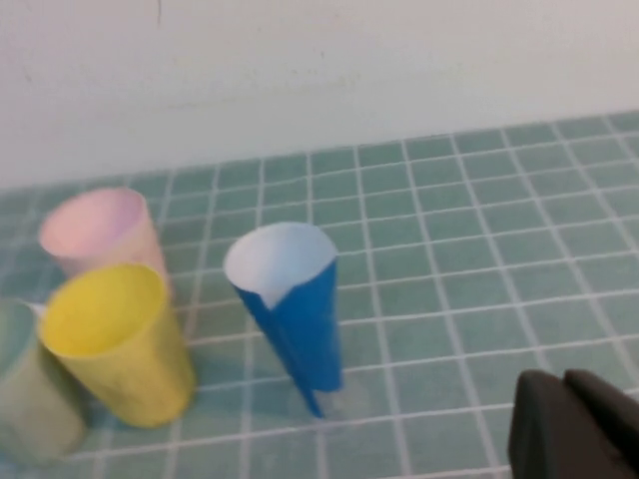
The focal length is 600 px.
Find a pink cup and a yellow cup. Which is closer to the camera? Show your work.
Pink cup: at (103, 227), depth ≈ 44.4 cm
Yellow cup: at (110, 326), depth ≈ 37.4 cm
Compare the depths: 37.4 < 44.4
Answer: yellow cup
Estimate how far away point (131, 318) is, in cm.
37.5
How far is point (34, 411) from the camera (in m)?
0.34
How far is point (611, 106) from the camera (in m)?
0.54
